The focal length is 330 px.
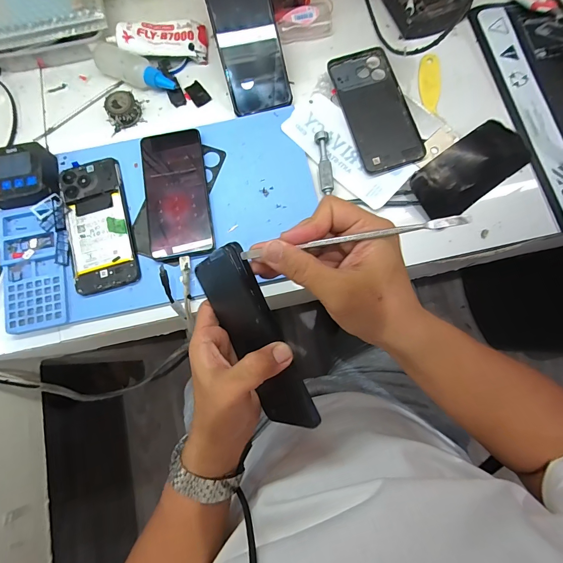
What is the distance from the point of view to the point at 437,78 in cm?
43.4

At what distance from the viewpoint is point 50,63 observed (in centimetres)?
45.7

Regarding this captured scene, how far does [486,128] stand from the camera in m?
0.409

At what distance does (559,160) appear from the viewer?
0.415m

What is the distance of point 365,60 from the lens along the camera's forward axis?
0.437 meters

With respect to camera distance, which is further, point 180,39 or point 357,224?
point 180,39

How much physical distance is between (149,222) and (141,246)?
31 millimetres

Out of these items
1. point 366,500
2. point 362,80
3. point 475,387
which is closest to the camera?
point 366,500

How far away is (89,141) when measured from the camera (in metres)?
0.432

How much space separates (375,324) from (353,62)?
0.383 m

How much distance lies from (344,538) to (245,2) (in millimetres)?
547

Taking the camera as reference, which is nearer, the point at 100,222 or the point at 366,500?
the point at 366,500

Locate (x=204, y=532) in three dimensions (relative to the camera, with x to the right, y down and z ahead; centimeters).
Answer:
(-6.7, 21.9, 28.5)

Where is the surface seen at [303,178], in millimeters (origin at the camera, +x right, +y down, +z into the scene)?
(28, -129, 409)

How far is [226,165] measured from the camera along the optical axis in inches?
16.32

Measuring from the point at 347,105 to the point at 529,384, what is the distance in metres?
0.370

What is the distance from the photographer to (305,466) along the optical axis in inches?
12.45

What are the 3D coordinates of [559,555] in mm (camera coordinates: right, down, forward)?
(157, 155, 184)

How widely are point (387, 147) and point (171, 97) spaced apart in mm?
295

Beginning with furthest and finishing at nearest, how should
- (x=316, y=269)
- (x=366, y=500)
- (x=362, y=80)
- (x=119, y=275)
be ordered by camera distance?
(x=362, y=80) > (x=119, y=275) > (x=366, y=500) > (x=316, y=269)

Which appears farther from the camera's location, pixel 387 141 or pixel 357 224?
pixel 387 141

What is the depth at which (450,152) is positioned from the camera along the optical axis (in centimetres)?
39.8

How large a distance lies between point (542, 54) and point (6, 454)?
870 mm
